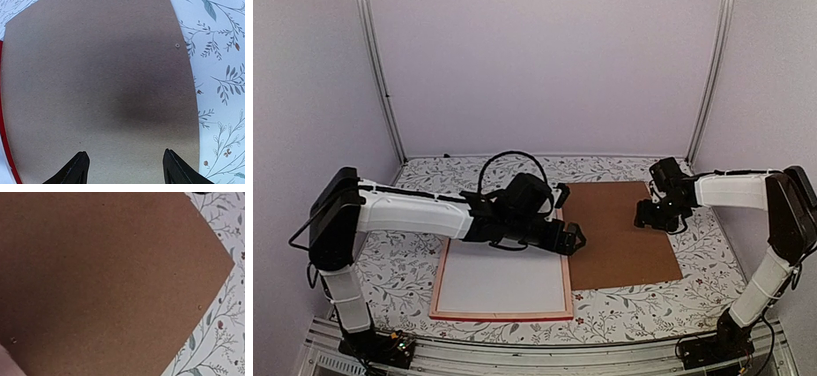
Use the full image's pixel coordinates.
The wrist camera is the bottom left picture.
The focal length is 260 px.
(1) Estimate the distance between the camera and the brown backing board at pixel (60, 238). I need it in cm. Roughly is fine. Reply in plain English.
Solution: The distance from the camera to the brown backing board at pixel (60, 238) is 23 centimeters.
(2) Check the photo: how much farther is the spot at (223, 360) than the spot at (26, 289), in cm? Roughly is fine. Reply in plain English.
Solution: Depth-wise, the spot at (223, 360) exceeds the spot at (26, 289) by 10 centimeters.
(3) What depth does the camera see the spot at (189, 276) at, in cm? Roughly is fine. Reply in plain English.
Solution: Along the camera's viewing axis, the spot at (189, 276) is 30 centimeters out.
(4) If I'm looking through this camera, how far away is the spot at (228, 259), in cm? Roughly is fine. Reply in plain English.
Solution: The range from the camera to the spot at (228, 259) is 35 centimeters.
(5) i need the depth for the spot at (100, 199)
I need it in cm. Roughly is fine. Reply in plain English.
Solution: From the lens, the spot at (100, 199) is about 27 centimeters away.
